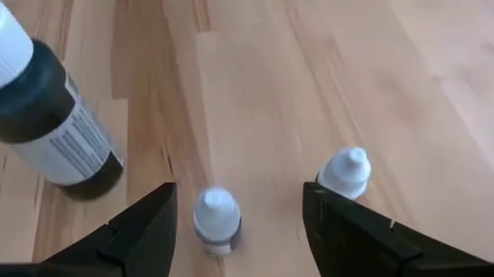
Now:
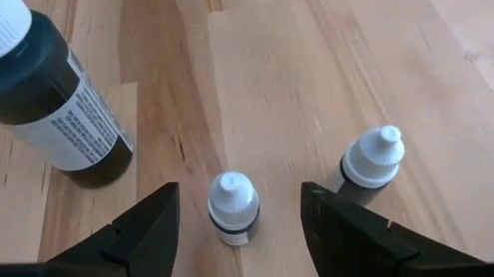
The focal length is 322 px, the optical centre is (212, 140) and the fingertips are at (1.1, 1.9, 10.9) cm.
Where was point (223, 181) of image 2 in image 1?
[208, 194]
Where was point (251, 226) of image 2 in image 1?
[234, 237]
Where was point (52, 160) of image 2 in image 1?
[46, 175]
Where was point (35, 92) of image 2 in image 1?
[35, 115]
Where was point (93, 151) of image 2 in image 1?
[86, 166]
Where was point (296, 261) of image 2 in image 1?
[277, 270]
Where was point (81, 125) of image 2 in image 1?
[76, 142]
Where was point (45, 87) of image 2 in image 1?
[44, 111]
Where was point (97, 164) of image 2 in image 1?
[89, 179]
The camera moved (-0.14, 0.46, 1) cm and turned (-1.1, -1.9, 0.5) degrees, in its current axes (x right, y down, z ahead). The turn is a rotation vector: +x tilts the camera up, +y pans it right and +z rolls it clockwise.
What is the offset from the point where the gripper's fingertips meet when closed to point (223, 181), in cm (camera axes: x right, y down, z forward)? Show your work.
In image 1: (208, 194)
Lens distortion: small
Corrected for the turn = (208, 194) rotated by (1.1, 1.9, -0.5) degrees = (219, 188)
Parallax in y = 188 − 181 = 7 px, too small to triangulate
Estimated depth ≈ 9.7 cm
Right of the camera = (x − centre x) × depth ÷ focal length = (223 − 212) × 9.7 ÷ 322 = 0.3 cm
Down from the camera = (y − centre y) × depth ÷ focal length = (181 − 140) × 9.7 ÷ 322 = 1.2 cm
From the fingertips = (right, down, depth) − fingertips = (0.3, 1.2, 9.7) − (1.1, 1.9, 10.9) = (-0.8, -0.7, -1.2) cm
If I closed now, would that point be between the fingertips? yes
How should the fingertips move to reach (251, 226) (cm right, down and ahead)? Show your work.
In image 1: (234, 237)
Lens distortion: small
Corrected for the turn = (234, 237) rotated by (1.1, 1.9, -0.5) degrees = (245, 230)
Parallax in x = 245 − 251 = -6 px, too small to triangulate
Estimated depth ≈ 11.5 cm
Right of the camera = (x − centre x) × depth ÷ focal length = (251 − 212) × 11.5 ÷ 322 = 1.4 cm
Down from the camera = (y − centre y) × depth ÷ focal length = (226 − 140) × 11.5 ÷ 322 = 3.1 cm
From the fingertips = (right, down, depth) − fingertips = (1.4, 3.1, 11.5) − (1.1, 1.9, 10.9) = (0.3, 1.2, 0.6) cm
If I closed now, would that point be between the fingertips? maybe
